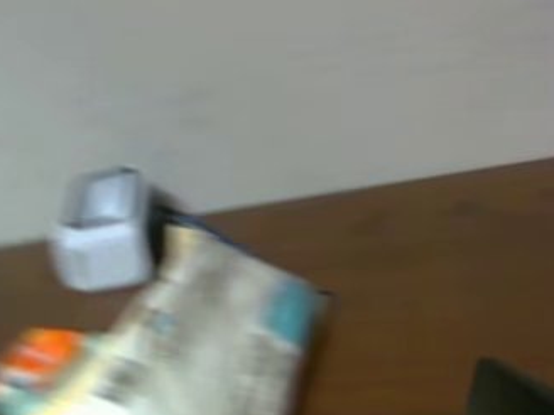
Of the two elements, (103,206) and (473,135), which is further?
(473,135)

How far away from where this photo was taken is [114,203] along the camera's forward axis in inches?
21.27

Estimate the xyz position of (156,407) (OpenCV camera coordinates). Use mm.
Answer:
(-61, 102, 271)

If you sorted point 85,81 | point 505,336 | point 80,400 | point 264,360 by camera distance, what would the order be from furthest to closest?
point 85,81, point 505,336, point 264,360, point 80,400

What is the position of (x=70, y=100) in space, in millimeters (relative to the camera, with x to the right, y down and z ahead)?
(-234, -122, 594)

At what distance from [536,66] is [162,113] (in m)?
0.366

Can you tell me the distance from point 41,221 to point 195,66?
0.288m

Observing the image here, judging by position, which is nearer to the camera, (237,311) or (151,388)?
(151,388)

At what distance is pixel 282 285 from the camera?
1.267 ft

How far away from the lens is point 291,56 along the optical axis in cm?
56.7

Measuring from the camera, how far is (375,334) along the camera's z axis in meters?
0.401

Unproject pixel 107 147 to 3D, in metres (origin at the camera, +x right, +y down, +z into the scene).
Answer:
(-0.198, -0.070, 0.617)

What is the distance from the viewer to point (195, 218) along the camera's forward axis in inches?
25.35

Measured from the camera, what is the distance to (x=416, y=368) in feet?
1.197

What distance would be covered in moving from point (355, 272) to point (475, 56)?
9.72 inches

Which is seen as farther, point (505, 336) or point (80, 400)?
point (505, 336)

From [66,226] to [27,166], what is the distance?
6.42 inches

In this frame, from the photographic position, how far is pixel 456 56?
563 mm

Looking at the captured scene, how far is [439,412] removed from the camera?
1.090ft

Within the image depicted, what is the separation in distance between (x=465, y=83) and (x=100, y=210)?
0.380 metres

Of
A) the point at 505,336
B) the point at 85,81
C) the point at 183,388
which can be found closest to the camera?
the point at 183,388

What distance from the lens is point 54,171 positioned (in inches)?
24.93

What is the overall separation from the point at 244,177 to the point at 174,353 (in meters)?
0.350
